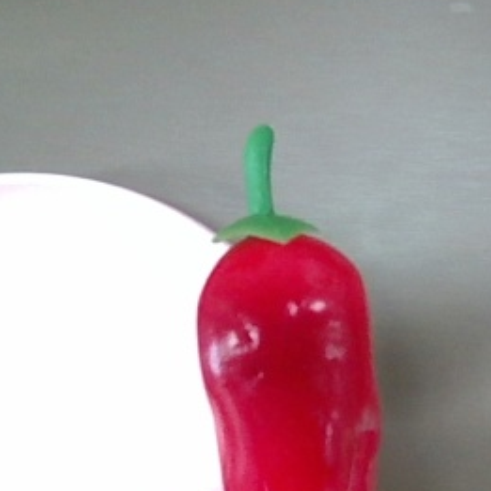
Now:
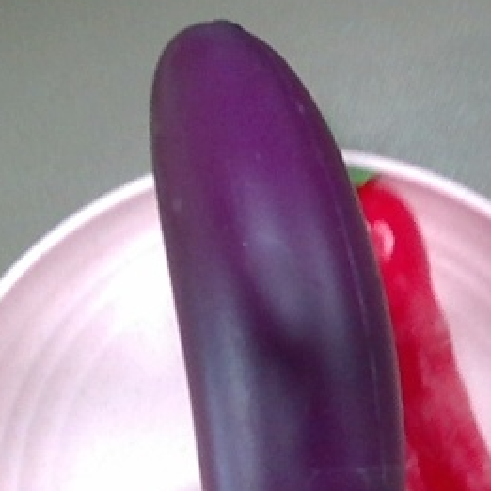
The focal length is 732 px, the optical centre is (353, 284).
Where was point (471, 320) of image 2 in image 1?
hidden
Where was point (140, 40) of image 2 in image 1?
out of view
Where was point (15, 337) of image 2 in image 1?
out of view
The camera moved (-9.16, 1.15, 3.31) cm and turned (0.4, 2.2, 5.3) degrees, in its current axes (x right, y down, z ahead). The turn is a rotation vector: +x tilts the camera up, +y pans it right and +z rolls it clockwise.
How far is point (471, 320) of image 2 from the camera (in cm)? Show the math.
Match in image 1: hidden, so can't triangulate
Depth ~ 20.4 cm
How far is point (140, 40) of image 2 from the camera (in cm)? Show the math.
Match in image 1: out of view, so can't triangulate
Depth ~ 21.4 cm
